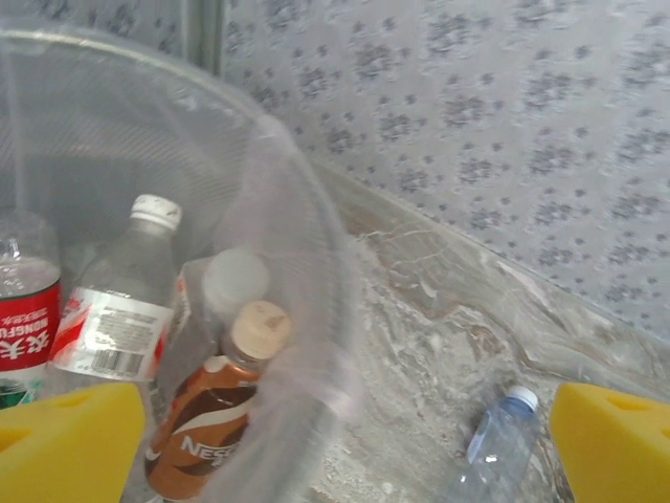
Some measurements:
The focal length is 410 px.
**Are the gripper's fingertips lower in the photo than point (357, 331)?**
Yes

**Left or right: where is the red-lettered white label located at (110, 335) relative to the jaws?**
Left

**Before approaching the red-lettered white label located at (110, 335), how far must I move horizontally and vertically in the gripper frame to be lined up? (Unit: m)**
Left 0.142 metres; down 0.081 metres

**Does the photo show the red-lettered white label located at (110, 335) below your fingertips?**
No

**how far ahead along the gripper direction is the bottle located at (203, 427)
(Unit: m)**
Approximately 0.112 metres

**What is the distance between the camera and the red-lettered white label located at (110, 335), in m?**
Approximately 0.247 metres

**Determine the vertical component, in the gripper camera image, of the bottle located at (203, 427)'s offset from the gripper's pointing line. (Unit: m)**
Down 0.135 metres

